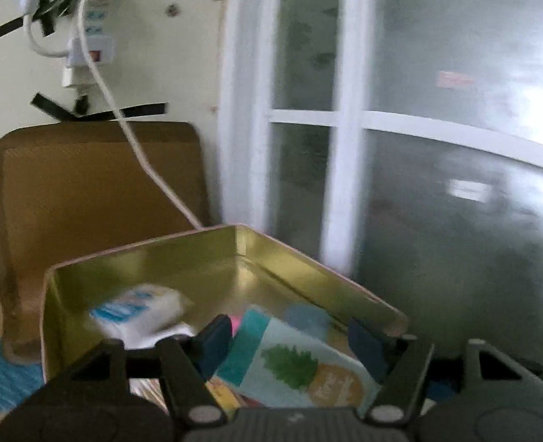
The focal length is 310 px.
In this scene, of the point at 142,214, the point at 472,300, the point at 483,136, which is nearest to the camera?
the point at 483,136

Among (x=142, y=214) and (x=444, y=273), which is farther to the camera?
(x=142, y=214)

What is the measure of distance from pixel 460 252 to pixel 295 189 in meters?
0.284

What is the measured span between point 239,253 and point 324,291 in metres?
0.176

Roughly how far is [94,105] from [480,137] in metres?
0.488

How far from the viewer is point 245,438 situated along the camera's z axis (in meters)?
0.049

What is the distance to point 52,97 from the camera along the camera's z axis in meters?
0.324

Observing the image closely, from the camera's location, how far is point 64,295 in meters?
0.325

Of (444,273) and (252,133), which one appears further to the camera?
(252,133)

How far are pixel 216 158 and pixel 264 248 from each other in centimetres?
21.1

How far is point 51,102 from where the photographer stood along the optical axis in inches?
12.82

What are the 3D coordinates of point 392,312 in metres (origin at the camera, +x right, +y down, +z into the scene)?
(0.113, 0.085, 0.265)

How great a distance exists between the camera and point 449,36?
0.809ft

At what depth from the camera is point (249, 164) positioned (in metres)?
0.555

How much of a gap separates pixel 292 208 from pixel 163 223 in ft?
0.699

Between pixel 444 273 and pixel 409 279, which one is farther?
pixel 409 279

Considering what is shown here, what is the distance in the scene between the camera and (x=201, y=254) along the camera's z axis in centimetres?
44.7

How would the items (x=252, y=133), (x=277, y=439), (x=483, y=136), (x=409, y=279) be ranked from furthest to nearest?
(x=252, y=133) > (x=409, y=279) > (x=483, y=136) > (x=277, y=439)

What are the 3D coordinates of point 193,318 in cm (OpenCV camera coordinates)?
(-9.4, 11.3, 34.3)

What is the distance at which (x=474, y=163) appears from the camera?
262 millimetres

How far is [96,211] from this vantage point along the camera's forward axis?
0.386 meters

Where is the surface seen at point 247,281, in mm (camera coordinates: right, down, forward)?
(-35, 87, 439)

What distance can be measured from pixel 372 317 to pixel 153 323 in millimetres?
230
